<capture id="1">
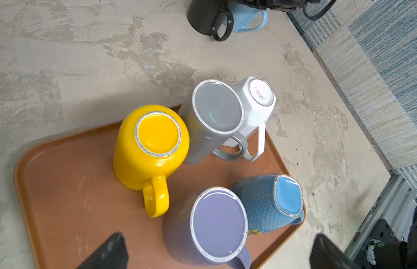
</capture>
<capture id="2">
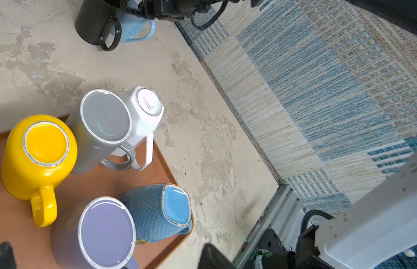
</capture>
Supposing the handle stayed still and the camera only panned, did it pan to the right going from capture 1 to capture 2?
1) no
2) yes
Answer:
2
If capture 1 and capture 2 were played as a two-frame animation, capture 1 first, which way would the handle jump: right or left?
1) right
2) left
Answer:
2
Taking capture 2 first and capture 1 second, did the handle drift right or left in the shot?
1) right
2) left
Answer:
1
